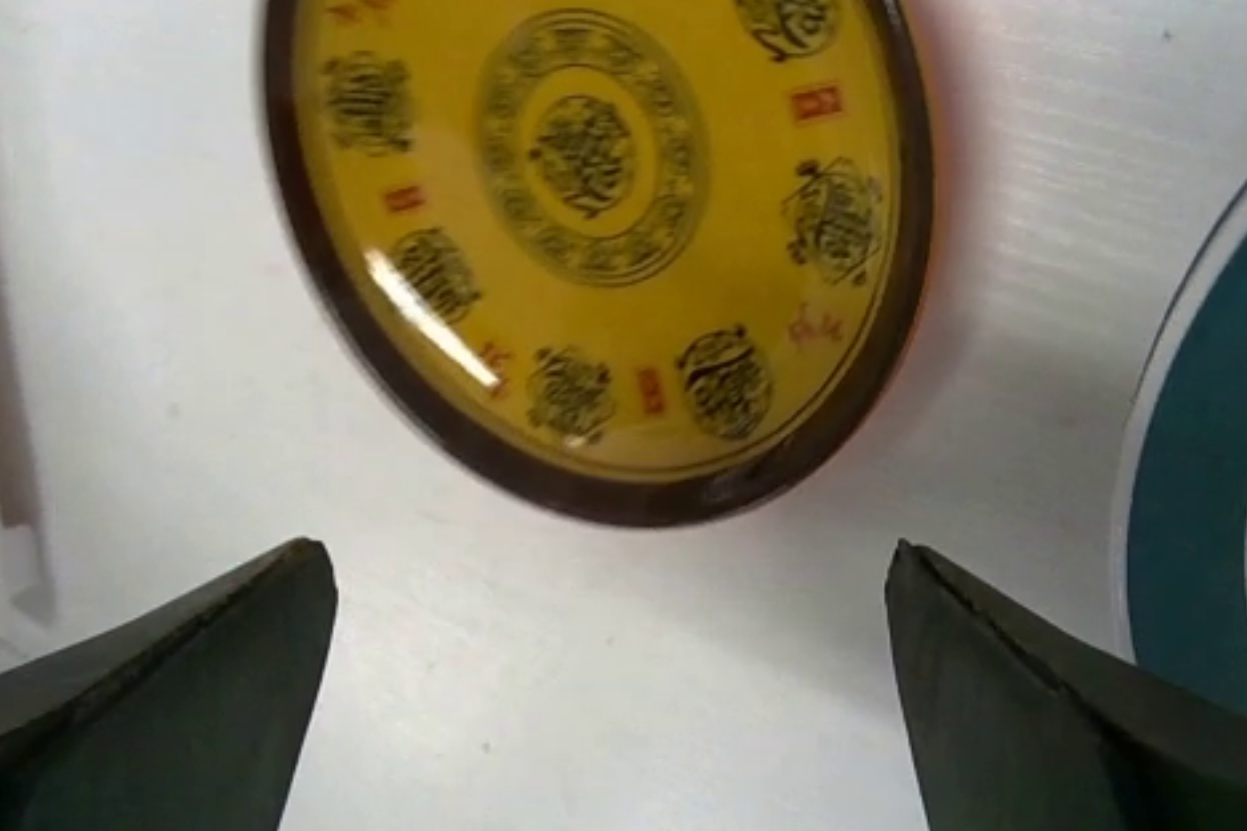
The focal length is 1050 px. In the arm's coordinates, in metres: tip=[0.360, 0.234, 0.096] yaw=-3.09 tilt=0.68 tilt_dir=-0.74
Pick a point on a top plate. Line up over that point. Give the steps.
Top plate: at (603, 129)
Spot straight below the gripper: (790, 413)
Error right in the picture ≈ -0.045 m
Error up in the picture ≈ 0.049 m
Picture right, in the arm's axes = (cos(yaw), sin(yaw)) = (cos(-3.09), sin(-3.09)) = (-0.999, -0.052)
Picture up, in the arm's axes = (-sin(yaw), cos(yaw)) = (0.052, -0.999)
Move = error right × picture right + error up × picture up = -0.045 × (-0.999, -0.052) + 0.049 × (0.052, -0.999) = (0.048, -0.047) m
New position = tip + move = (0.360, 0.234) + (0.048, -0.047) = (0.408, 0.187) m
Length of the move = √(0.048² + (-0.047)²) = 0.067 m
Already lined up (within 0.02 m)? 0.067 ≥ 0.02, so no
